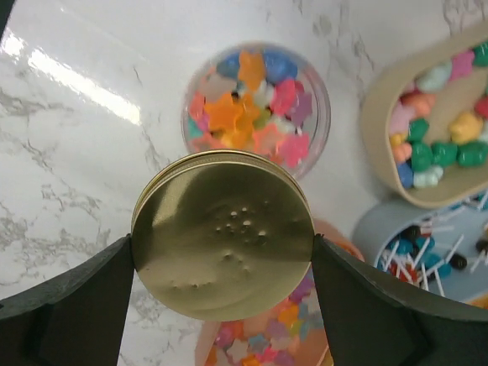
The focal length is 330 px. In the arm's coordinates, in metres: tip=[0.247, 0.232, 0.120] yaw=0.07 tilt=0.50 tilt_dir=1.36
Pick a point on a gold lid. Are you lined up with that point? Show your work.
Gold lid: pixel (223, 227)
Spot straight below the gripper: (224, 248)
Offset right in the picture: about 0.000 m
Offset up in the picture: about 0.012 m
Picture right, in the arm's axes = (cos(yaw), sin(yaw)) = (cos(0.07), sin(0.07)) = (0.998, 0.070)
Picture up, in the arm's axes = (-sin(yaw), cos(yaw)) = (-0.070, 0.998)
Move = offset right * picture right + offset up * picture up = 0.000 * (0.998, 0.070) + 0.012 * (-0.070, 0.998) = (-0.001, 0.012) m
Target = tip + move = (0.247, 0.232) + (-0.001, 0.012) = (0.246, 0.244) m
Distance to move = sqrt((-0.001)^2 + 0.012^2) = 0.012 m
Lined up (within 0.02 m)? 0.012 < 0.02, so yes
